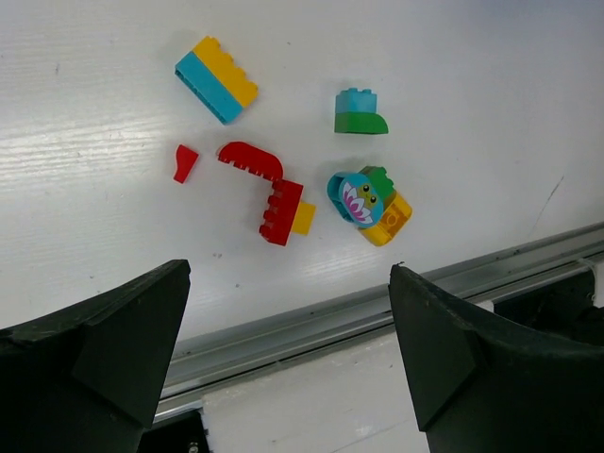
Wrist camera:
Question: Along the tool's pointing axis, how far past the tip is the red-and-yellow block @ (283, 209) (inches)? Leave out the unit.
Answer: 6.5

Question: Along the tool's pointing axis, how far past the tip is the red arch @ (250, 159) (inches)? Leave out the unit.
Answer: 7.4

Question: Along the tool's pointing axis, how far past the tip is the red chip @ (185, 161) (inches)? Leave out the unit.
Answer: 7.2

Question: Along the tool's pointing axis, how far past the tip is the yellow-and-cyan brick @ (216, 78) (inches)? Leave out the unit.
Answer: 8.7

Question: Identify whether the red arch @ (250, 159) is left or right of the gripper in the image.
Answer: left

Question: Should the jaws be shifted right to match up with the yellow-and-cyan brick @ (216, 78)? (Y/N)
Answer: N.

